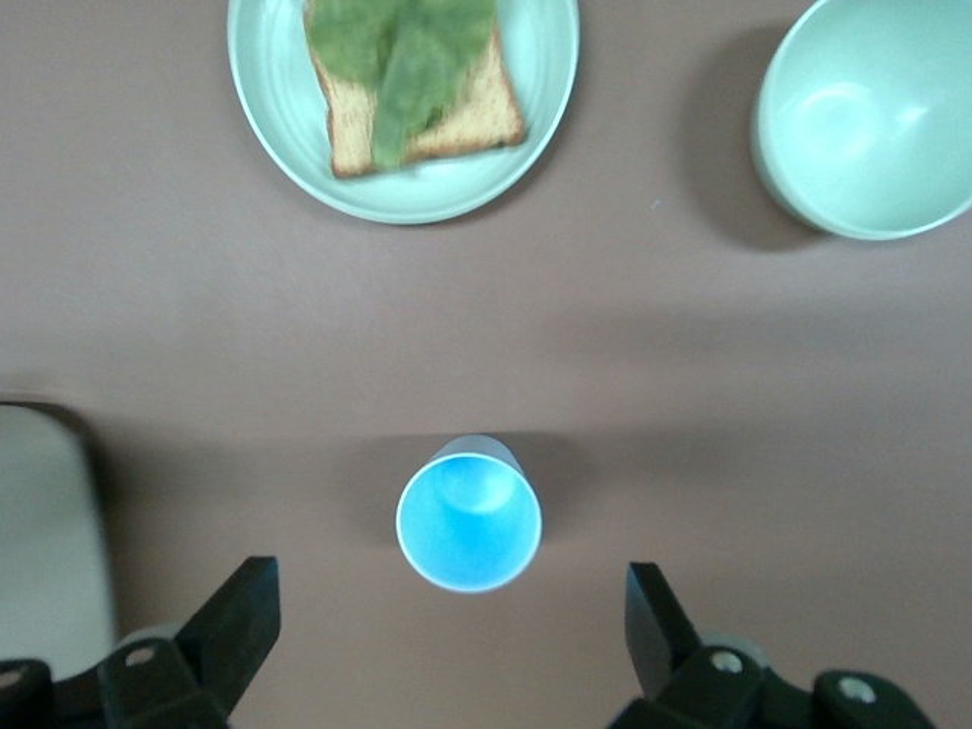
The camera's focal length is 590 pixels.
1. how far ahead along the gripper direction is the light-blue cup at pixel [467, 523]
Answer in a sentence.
The gripper's remaining advance to be level with the light-blue cup at pixel [467, 523] is 21.5 cm.
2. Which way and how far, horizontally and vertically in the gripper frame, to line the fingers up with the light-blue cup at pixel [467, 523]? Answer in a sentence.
The sideways and vertical offset from the gripper's axis to the light-blue cup at pixel [467, 523] is 0.6 cm to the left and 5.6 cm down.
